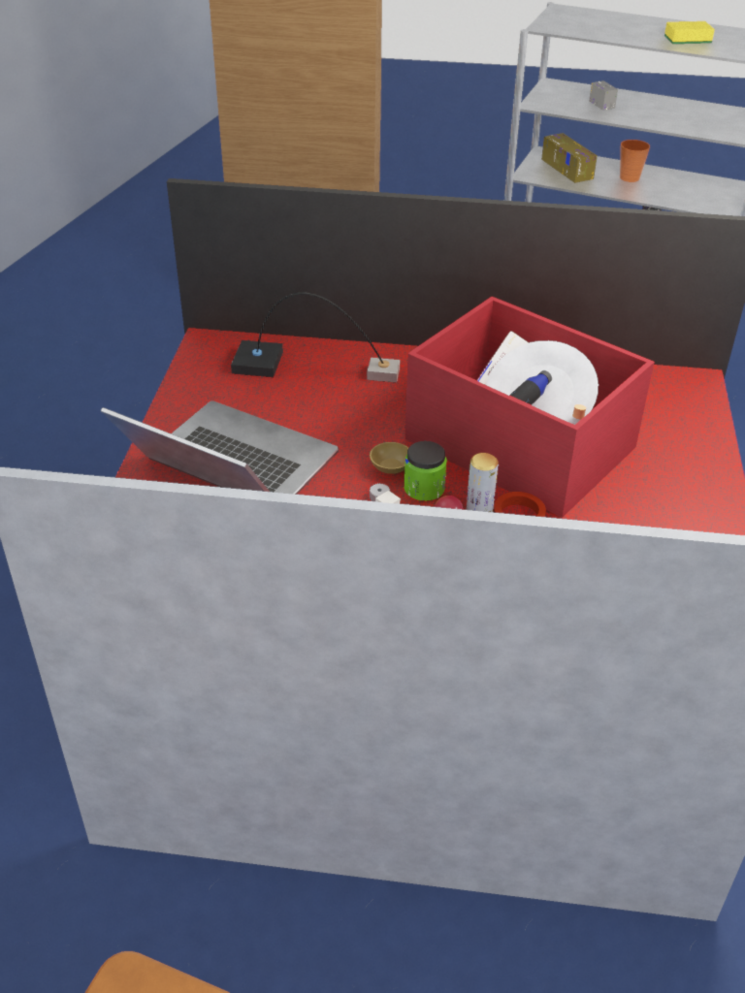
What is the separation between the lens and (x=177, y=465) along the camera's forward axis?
7.285ft

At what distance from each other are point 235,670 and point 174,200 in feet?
3.80

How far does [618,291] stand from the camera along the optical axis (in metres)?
2.46

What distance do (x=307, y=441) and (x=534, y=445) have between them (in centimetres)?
50.5

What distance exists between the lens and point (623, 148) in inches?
128.24

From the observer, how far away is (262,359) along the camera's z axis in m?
2.52

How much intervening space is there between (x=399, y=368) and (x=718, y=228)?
2.515 feet

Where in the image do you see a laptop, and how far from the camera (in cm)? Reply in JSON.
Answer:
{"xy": [237, 438], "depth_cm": 231.5}

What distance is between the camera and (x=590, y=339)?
7.370ft

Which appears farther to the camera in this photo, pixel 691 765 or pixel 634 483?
pixel 634 483

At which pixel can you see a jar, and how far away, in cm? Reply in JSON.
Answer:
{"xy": [425, 470], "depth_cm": 212.9}

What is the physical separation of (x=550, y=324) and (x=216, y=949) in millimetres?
1452

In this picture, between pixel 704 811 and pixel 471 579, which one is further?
pixel 704 811

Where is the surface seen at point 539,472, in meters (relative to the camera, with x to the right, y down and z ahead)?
(0.331, -0.047, 2.126)

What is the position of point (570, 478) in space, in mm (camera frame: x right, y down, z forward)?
(386, -35, 2093)

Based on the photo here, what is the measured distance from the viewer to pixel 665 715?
1.81m

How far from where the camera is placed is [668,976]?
210.9 centimetres

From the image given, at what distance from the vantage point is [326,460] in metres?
2.26

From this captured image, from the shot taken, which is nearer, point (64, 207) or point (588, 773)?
point (588, 773)
